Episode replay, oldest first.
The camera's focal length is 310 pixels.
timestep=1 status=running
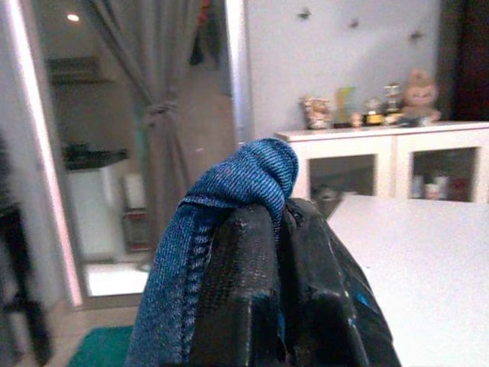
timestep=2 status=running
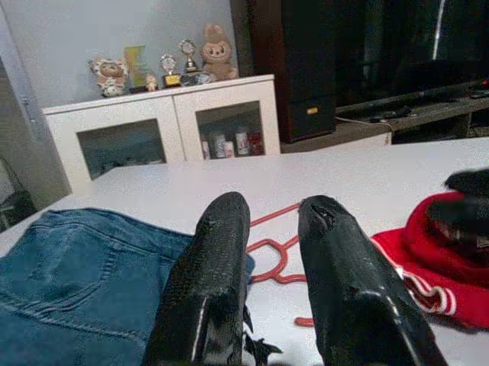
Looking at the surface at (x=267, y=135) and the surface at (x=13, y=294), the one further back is the surface at (x=267, y=135).
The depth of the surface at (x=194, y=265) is 6.5 cm.
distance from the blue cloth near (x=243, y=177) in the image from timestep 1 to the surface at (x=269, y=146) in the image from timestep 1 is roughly 1.4 cm
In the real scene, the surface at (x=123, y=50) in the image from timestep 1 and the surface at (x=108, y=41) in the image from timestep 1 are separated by 6.6 cm, point to point.
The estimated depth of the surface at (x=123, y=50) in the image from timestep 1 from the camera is 118.2 cm.
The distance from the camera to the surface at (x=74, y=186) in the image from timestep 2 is 96.9 cm.
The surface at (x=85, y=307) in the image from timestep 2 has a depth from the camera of 23.9 cm.
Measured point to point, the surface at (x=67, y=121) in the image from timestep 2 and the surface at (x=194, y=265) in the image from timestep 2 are 101.5 cm apart.
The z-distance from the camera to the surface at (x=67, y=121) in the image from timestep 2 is 91.7 cm.
